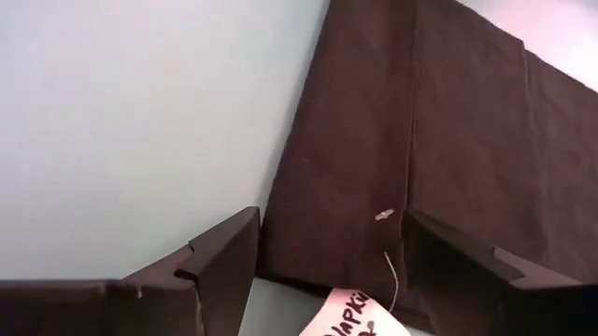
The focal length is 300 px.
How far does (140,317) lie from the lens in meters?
0.042

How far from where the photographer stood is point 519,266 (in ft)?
0.211

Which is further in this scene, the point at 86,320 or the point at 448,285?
the point at 448,285

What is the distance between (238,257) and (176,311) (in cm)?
3.1

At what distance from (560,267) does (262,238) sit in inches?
6.91

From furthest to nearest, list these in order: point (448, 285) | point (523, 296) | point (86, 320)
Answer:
point (448, 285) → point (523, 296) → point (86, 320)

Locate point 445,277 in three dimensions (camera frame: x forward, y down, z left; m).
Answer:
(0.079, 0.028, -0.038)

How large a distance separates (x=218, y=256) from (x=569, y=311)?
6.5cm

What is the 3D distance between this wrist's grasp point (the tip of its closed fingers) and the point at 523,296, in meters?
0.062

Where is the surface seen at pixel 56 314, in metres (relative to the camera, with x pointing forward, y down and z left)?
(0.035, 0.017, 0.028)

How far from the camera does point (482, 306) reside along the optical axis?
66 millimetres

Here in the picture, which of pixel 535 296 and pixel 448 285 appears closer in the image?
pixel 535 296

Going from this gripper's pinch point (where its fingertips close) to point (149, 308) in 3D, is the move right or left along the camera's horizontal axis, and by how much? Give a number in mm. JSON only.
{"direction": "left", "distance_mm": 33}

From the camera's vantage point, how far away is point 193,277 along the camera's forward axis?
0.060 meters

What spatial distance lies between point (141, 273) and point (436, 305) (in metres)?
0.076

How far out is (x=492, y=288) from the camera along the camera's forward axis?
0.205 feet

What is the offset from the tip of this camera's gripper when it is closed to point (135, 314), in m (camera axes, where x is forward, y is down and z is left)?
(-0.068, 0.001, 0.033)

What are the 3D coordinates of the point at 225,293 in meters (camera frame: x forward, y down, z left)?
(0.074, 0.030, 0.019)

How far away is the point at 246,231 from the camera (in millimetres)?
90

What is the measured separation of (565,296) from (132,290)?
0.065 m

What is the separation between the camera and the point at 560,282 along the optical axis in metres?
0.059

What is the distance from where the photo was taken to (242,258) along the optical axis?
0.283 ft

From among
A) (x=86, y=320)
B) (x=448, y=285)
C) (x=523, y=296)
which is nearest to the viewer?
(x=86, y=320)

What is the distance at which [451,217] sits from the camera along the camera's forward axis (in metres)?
0.159
